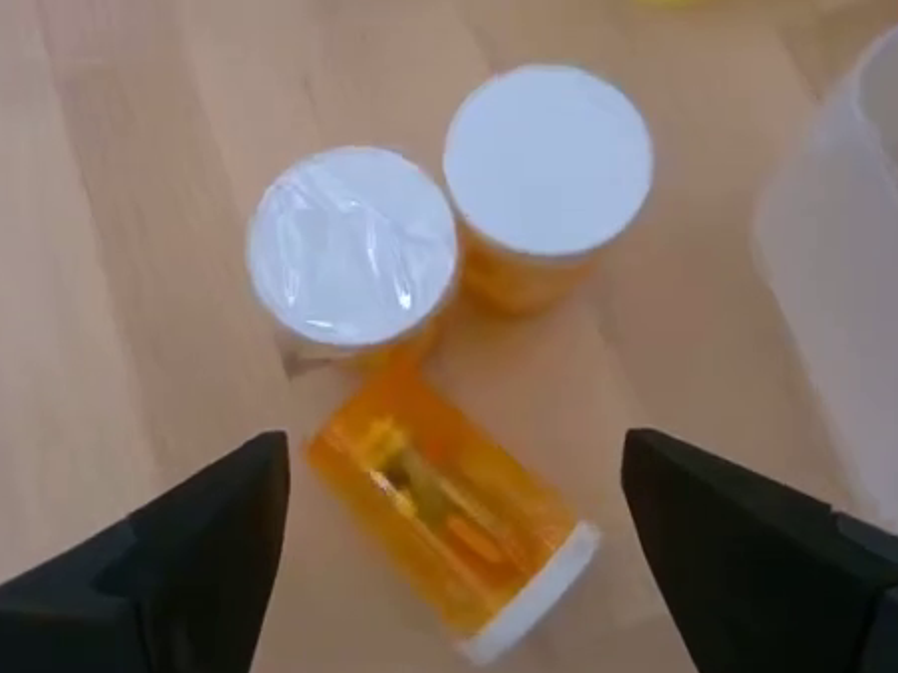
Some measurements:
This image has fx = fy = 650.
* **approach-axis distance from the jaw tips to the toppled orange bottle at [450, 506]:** 4.0 cm
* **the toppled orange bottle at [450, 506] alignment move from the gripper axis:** right 0.1 cm, down 3.6 cm
